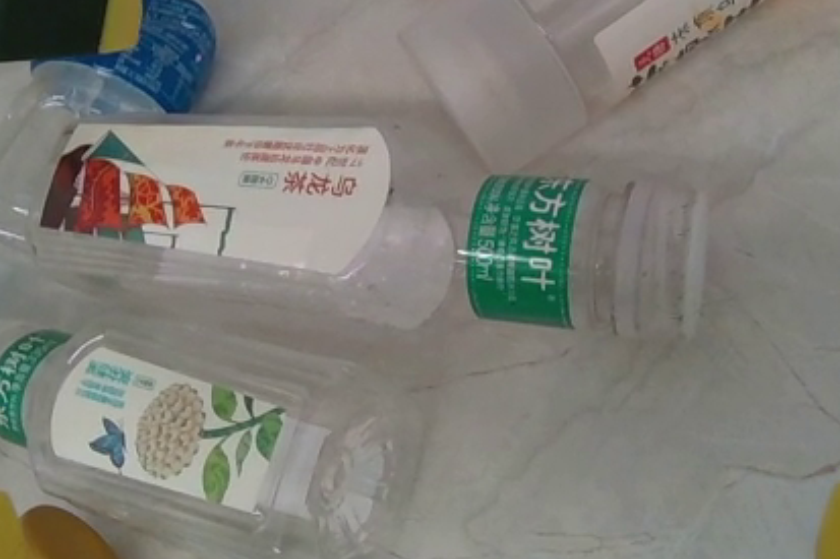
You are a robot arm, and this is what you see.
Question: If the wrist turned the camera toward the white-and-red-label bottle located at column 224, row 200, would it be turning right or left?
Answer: left

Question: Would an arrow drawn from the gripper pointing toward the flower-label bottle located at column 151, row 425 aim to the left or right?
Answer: left

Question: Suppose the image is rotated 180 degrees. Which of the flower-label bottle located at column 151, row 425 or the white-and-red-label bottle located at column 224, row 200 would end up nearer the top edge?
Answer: the flower-label bottle

